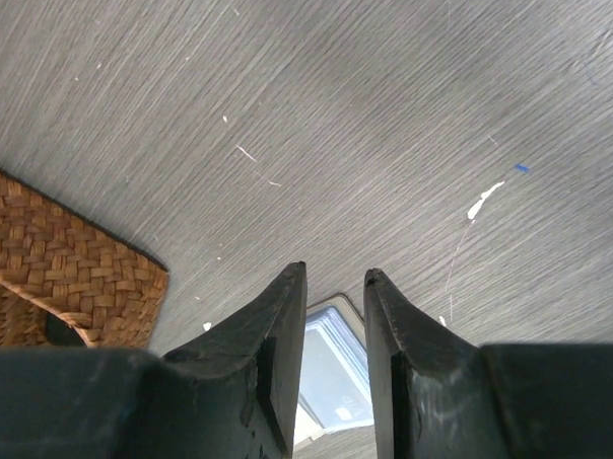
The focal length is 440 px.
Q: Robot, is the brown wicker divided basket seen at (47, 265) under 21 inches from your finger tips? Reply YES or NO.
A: YES
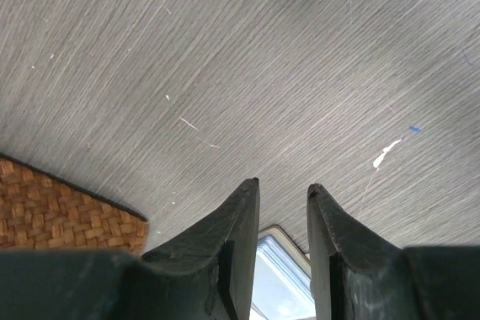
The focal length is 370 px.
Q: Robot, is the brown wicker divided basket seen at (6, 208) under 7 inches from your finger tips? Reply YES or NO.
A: NO
